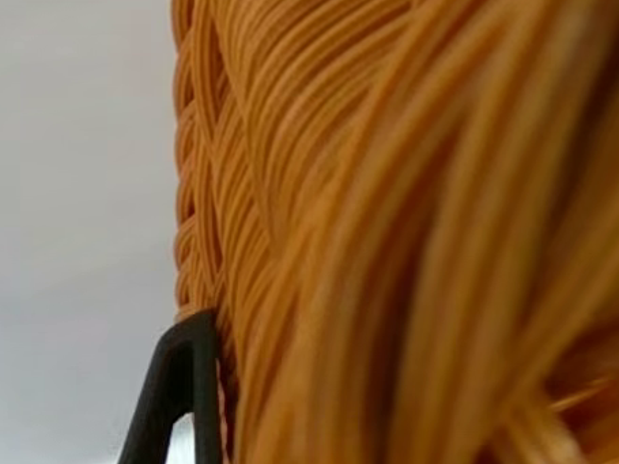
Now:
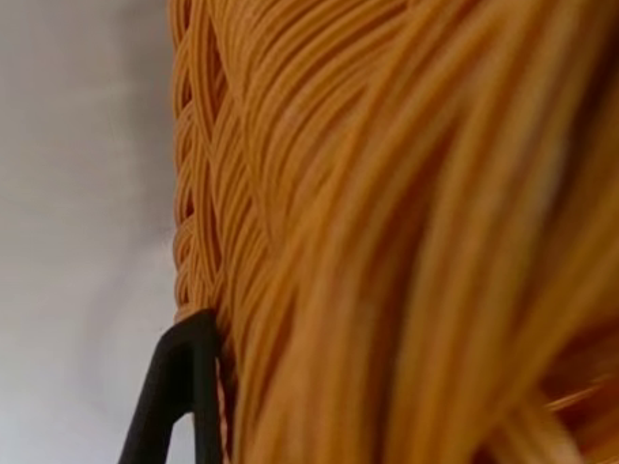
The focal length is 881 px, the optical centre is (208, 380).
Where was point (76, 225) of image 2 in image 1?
[105, 142]
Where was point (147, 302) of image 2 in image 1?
[159, 215]
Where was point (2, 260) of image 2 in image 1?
[54, 166]
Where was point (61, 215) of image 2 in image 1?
[94, 135]
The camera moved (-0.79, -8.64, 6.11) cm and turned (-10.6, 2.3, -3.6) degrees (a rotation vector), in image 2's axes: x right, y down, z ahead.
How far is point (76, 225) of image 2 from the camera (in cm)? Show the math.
Match in image 1: (105, 142)
Lens distortion: small
Corrected for the turn = (105, 142) rotated by (10.6, -2.3, 3.6) degrees = (82, -54)
Parallax in y = -54 - 225 = -279 px
Pixels from centre = -54 - 380 = -434 px
Depth = (focal length * move down - pixels from centre * move ahead) / parallax = (881 * (-8.64) - (-434) * 6.11) / (-279) = (-7611.84 - (-2651.74)) / (-279) = -4960.1 / (-279) = 17.8 cm
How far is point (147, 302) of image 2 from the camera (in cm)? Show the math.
Match in image 1: (159, 215)
Lens distortion: small
Corrected for the turn = (159, 215) rotated by (10.6, -2.3, 3.6) degrees = (136, 33)
Parallax in y = 33 - 302 = -269 px
Pixels from centre = 33 - 380 = -347 px
Depth = (focal length * move down - pixels from centre * move ahead) / parallax = (881 * (-8.64) - (-347) * 6.11) / (-269) = (-7611.84 - (-2120.17)) / (-269) = -5491.67 / (-269) = 20.4 cm
